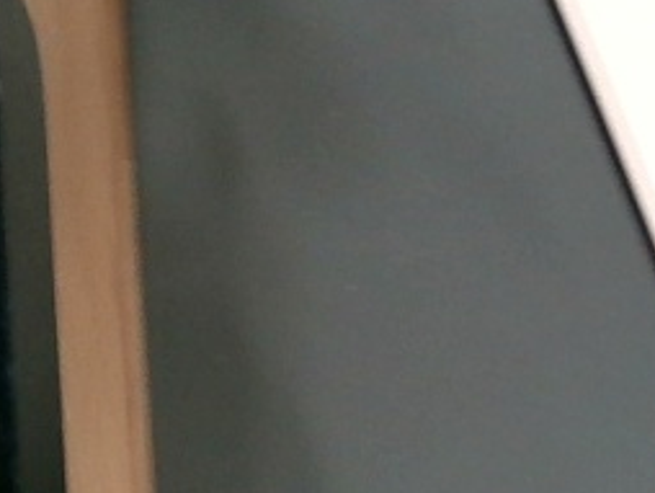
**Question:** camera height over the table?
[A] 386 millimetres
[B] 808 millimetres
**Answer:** A

